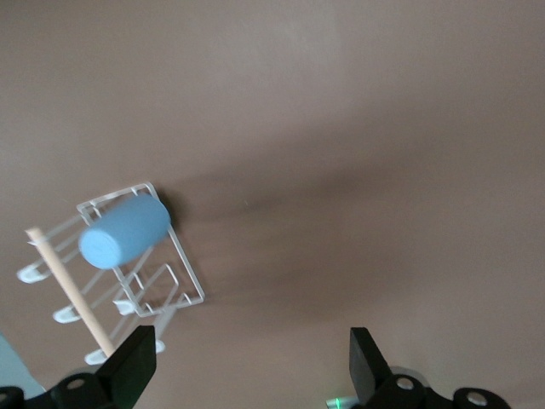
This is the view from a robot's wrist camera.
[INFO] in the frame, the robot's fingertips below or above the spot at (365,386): Above.
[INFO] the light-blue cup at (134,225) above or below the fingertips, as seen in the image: Above.
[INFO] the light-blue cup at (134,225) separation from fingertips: 334 millimeters.
